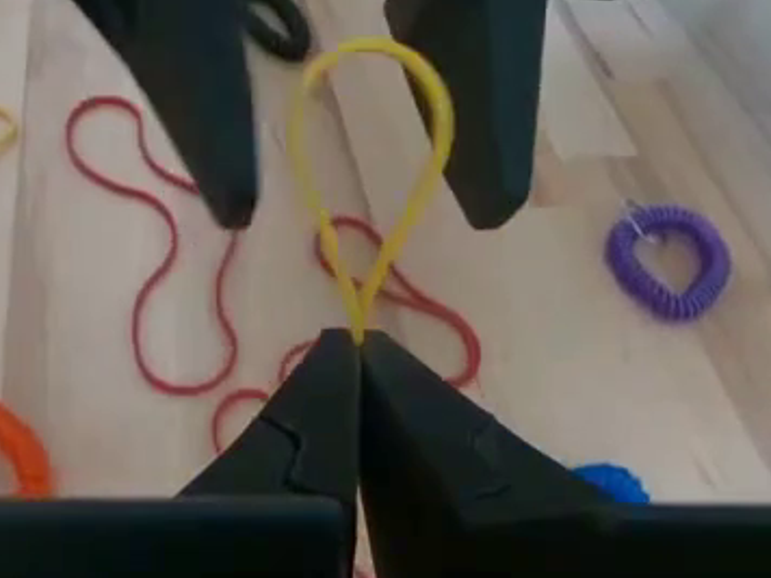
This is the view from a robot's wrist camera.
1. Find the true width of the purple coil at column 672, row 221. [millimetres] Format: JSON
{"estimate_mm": 45}
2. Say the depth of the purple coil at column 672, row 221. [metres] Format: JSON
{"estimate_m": 0.291}
